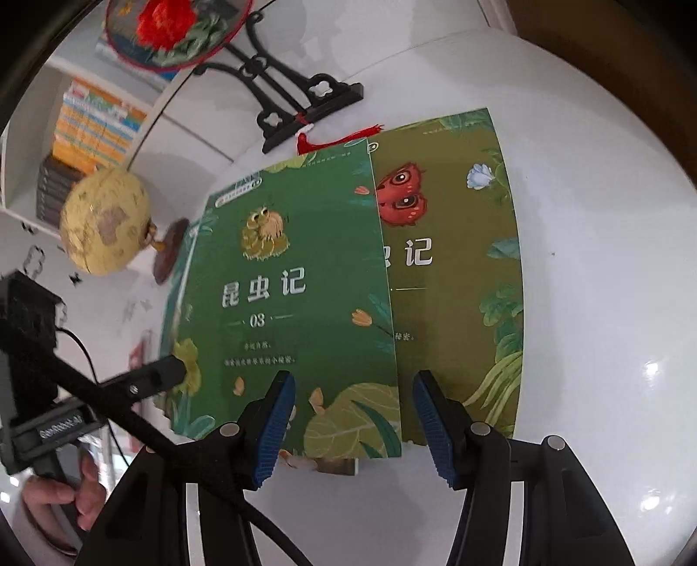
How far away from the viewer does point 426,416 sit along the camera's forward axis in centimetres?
9.6

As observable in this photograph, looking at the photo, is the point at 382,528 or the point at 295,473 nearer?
the point at 382,528

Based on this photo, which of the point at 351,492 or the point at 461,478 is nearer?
the point at 461,478

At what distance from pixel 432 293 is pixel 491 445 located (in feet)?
0.274

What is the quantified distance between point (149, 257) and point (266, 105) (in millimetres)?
558

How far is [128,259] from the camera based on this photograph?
336 mm

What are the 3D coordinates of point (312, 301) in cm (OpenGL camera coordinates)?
(-2.3, 0.4, -15.3)

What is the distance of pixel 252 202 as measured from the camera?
0.199 metres

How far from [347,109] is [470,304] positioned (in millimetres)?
261

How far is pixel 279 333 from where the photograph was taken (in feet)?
0.502

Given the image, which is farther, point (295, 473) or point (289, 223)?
point (289, 223)

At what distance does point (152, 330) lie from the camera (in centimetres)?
38.6

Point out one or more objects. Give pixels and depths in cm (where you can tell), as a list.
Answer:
- black carved stand (304, 104): 26.3 cm
- green book (287, 261): 16.7 cm
- olive book (458, 244): 13.2 cm
- yellow globe (104, 226)

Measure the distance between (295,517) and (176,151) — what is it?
1.741ft

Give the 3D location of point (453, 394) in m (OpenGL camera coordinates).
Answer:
(0.047, -0.040, -0.113)

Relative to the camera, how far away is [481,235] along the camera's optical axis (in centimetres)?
12.5

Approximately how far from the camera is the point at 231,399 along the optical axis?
0.492ft

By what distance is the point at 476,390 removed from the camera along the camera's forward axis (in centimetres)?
10.7
